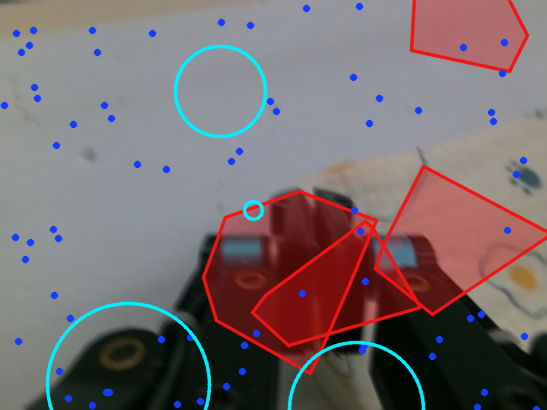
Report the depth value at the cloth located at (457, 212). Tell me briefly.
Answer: Around 6.0 in.
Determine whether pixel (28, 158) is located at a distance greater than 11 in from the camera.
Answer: No.
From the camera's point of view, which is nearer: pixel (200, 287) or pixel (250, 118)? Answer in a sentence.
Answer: Pixel (200, 287) is closer to the camera.
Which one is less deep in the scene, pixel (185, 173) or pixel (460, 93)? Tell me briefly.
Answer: Looks like pixel (185, 173).
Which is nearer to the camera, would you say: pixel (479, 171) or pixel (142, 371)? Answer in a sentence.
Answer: Pixel (142, 371) is in front.
